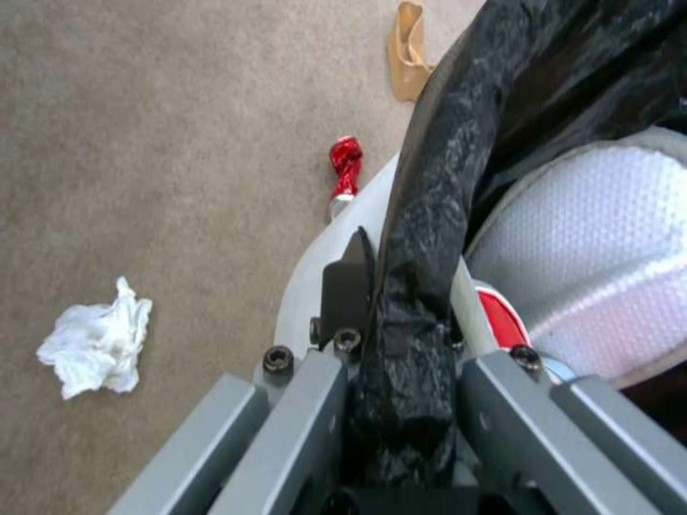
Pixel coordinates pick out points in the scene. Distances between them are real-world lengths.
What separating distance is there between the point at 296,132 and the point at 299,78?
0.321 ft

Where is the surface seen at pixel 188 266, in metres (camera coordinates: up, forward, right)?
(-0.010, 0.461, -0.202)

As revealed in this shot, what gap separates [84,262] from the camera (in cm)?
41.9

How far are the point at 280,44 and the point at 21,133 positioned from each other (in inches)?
15.82

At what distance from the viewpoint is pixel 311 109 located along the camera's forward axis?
629mm

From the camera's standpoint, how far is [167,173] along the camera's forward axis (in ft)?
1.620

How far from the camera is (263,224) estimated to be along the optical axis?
0.518 m

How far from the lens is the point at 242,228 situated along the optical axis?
50.5 cm

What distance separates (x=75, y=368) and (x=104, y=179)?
0.198 metres

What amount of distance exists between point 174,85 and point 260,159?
6.21 inches

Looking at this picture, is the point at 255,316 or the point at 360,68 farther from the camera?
the point at 360,68

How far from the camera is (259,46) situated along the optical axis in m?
0.636

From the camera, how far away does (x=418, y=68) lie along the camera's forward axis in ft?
2.261

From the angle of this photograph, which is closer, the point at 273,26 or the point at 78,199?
the point at 78,199

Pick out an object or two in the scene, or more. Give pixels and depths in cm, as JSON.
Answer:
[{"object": "tissue", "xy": [96, 346], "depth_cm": 37.4}]

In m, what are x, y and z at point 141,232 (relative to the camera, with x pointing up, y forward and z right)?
(0.023, 0.454, -0.261)

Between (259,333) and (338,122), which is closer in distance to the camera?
(259,333)

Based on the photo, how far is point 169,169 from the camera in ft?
1.632
